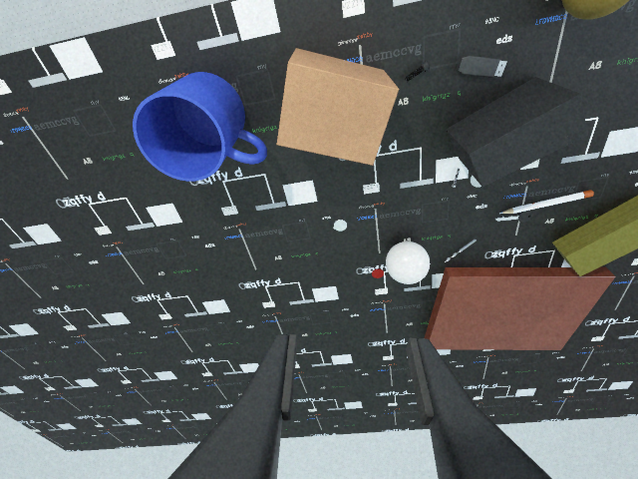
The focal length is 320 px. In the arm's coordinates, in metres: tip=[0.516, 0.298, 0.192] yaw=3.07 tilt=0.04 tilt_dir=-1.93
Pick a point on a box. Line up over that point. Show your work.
Box: pixel (335, 107)
Where the gripper would land: (335, 124)
Gap right in the image ~ 0.000 m
Gap up in the image ~ 0.015 m
Image right, in the arm's axes = (cos(yaw), sin(yaw)) = (cos(3.07), sin(3.07)) = (-0.997, 0.072)
Image up, in the arm's axes = (-sin(yaw), cos(yaw)) = (-0.072, -0.997)
Move = gap right * image right + gap up * image up = 0.000 * (-0.997, 0.072) + 0.015 * (-0.072, -0.997) = (-0.001, -0.015) m
Target = tip + move = (0.516, 0.298) + (-0.001, -0.015) = (0.515, 0.283) m
Distance to move = sqrt((-0.001)**2 + (-0.015)**2) = 0.015 m
Already lined up (within 0.02 m)? 0.015 < 0.02, so yes
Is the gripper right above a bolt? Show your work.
Bolt: pixel (418, 71)
Where the gripper would land: (335, 124)
Gap right in the image ~ 0.088 m
Gap up in the image ~ 0.030 m
Image right, in the arm's axes = (cos(yaw), sin(yaw)) = (cos(3.07), sin(3.07)) = (-0.997, 0.072)
Image up, in the arm's axes = (-sin(yaw), cos(yaw)) = (-0.072, -0.997)
Move = gap right * image right + gap up * image up = 0.088 * (-0.997, 0.072) + 0.030 * (-0.072, -0.997) = (-0.090, -0.024) m
Target = tip + move = (0.516, 0.298) + (-0.090, -0.024) = (0.426, 0.274) m
Distance to move = sqrt((-0.090)**2 + (-0.024)**2) = 0.093 m
Lined up (within 0.02 m)? 0.093 >= 0.02, so no
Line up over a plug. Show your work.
Plug: pixel (480, 66)
Where the gripper would land: (335, 124)
Gap right in the image ~ 0.151 m
Gap up in the image ~ 0.036 m
Image right, in the arm's axes = (cos(yaw), sin(yaw)) = (cos(3.07), sin(3.07)) = (-0.997, 0.072)
Image up, in the arm's axes = (-sin(yaw), cos(yaw)) = (-0.072, -0.997)
Move = gap right * image right + gap up * image up = 0.151 * (-0.997, 0.072) + 0.036 * (-0.072, -0.997) = (-0.153, -0.025) m
Target = tip + move = (0.516, 0.298) + (-0.153, -0.025) = (0.363, 0.273) m
Distance to move = sqrt((-0.153)**2 + (-0.025)**2) = 0.155 m
Already lined up (within 0.02 m)? 0.155 >= 0.02, so no
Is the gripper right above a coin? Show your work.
Coin: pixel (340, 225)
Where the gripper would land: (335, 124)
Gap right in the image ~ 0.017 m
Gap up in the image ~ -0.170 m
Image right, in the arm's axes = (cos(yaw), sin(yaw)) = (cos(3.07), sin(3.07)) = (-0.997, 0.072)
Image up, in the arm's axes = (-sin(yaw), cos(yaw)) = (-0.072, -0.997)
Move = gap right * image right + gap up * image up = 0.017 * (-0.997, 0.072) + (-0.170) * (-0.072, -0.997) = (-0.005, 0.171) m
Target = tip + move = (0.516, 0.298) + (-0.005, 0.171) = (0.511, 0.469) m
Distance to move = sqrt((-0.005)**2 + 0.171**2) = 0.171 m
Lined up (within 0.02 m)? 0.171 >= 0.02, so no
